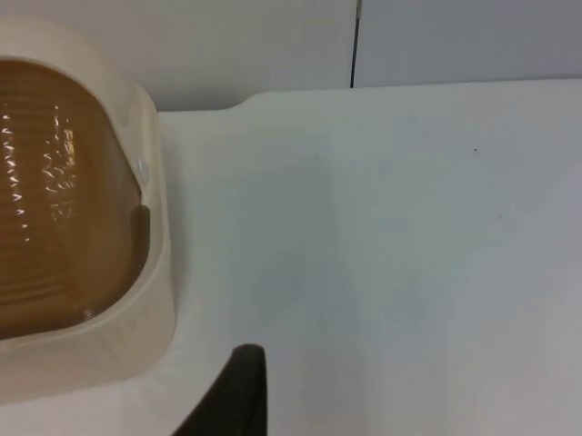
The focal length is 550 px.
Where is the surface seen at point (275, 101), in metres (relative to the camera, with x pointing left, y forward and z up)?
(0.018, 0.683, 0.164)

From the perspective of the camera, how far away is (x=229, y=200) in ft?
1.948

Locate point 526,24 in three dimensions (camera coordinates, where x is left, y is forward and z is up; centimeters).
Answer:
(-26.4, 62.5, 23.4)

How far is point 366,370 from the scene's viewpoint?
480mm

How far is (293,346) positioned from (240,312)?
0.197ft

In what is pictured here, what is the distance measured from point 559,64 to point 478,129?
14.1 cm

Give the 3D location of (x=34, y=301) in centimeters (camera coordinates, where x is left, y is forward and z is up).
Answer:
(16.0, 34.9, -4.2)

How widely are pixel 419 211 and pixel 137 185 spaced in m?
0.298

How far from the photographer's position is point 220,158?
0.630m

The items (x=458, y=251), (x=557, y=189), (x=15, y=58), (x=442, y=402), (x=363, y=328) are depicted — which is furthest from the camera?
(x=557, y=189)

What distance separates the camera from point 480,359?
1.590ft

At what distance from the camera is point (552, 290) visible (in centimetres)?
52.3

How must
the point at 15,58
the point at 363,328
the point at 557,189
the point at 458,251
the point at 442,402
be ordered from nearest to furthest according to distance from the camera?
the point at 15,58 < the point at 442,402 < the point at 363,328 < the point at 458,251 < the point at 557,189

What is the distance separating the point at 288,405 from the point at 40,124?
0.940ft

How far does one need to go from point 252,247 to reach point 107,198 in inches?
8.14

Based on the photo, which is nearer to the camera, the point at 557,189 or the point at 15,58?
the point at 15,58

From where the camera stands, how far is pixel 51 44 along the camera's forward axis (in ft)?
1.147

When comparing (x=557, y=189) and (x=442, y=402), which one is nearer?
(x=442, y=402)

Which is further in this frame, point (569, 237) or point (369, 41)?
point (369, 41)

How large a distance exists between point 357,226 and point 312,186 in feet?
0.234

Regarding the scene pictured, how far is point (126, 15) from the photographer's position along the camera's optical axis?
59.3cm

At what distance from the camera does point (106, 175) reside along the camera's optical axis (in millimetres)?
373

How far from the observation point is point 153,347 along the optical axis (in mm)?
461
